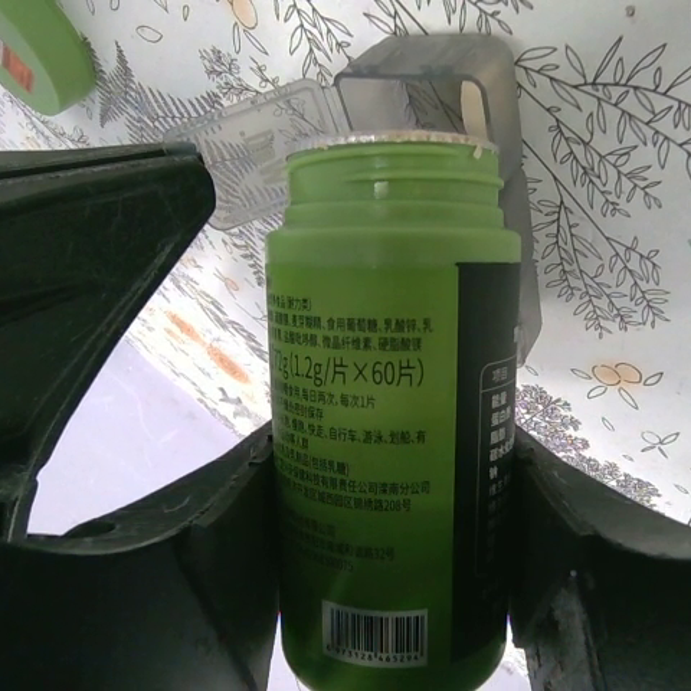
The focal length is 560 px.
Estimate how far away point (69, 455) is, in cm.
52.4
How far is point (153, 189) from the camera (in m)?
0.119
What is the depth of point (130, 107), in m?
0.219
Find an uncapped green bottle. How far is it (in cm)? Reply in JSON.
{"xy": [372, 288], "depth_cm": 8.8}
